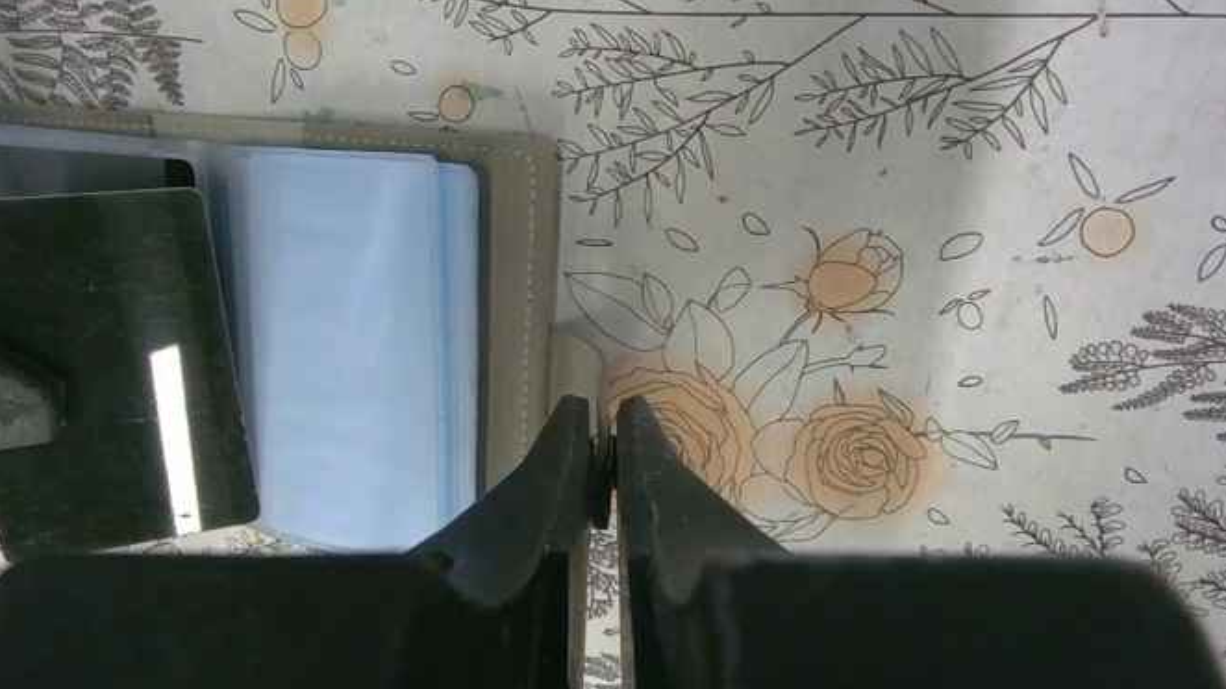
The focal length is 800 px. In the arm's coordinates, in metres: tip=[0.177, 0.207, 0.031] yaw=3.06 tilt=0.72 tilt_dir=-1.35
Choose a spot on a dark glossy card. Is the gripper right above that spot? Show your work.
Dark glossy card: at (75, 271)
Where the gripper would land: (638, 376)
Offset right in the picture ≈ -0.110 m
Offset up in the picture ≈ 0.025 m
Picture right, in the arm's axes = (cos(yaw), sin(yaw)) = (cos(3.06), sin(3.06)) = (-0.997, 0.082)
Picture up, in the arm's axes = (-sin(yaw), cos(yaw)) = (-0.082, -0.997)
Move = offset right · picture right + offset up · picture up = -0.110 · (-0.997, 0.082) + 0.025 · (-0.082, -0.997) = (0.108, -0.034) m
Goal = tip + move = (0.177, 0.207) + (0.108, -0.034) = (0.285, 0.173) m
Length of the move = √(0.108² + (-0.034)²) = 0.113 m
Lined up (within 0.02 m)? 0.113 ≥ 0.02, so no
